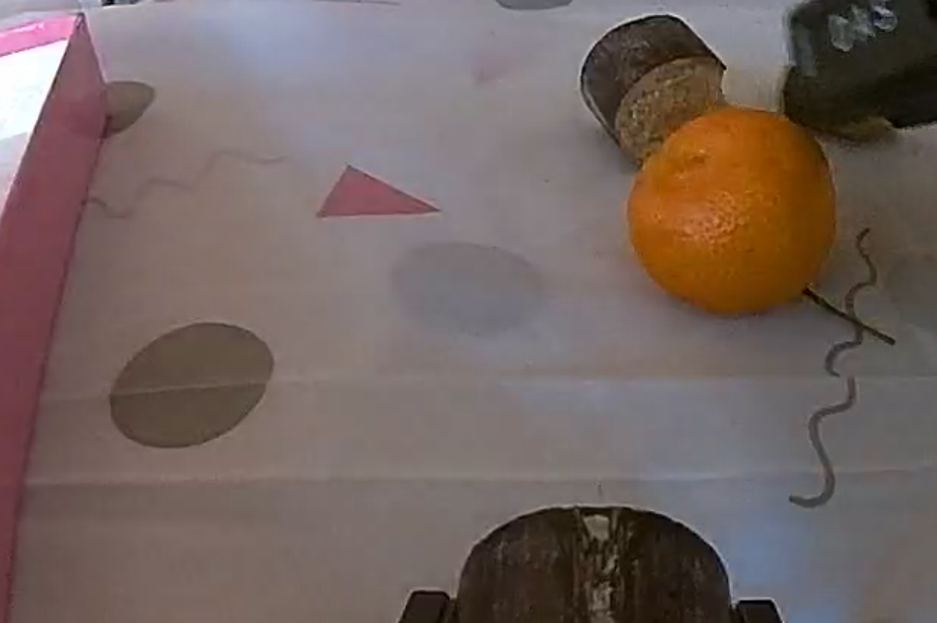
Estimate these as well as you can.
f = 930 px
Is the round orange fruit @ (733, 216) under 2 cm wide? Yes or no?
No

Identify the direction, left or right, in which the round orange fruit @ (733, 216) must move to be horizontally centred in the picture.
Left

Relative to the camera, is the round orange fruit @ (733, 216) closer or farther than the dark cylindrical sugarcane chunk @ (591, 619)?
Farther

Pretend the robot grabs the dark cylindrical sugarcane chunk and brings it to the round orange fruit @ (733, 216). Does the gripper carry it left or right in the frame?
Right

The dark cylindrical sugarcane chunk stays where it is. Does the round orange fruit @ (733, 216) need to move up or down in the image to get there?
Down

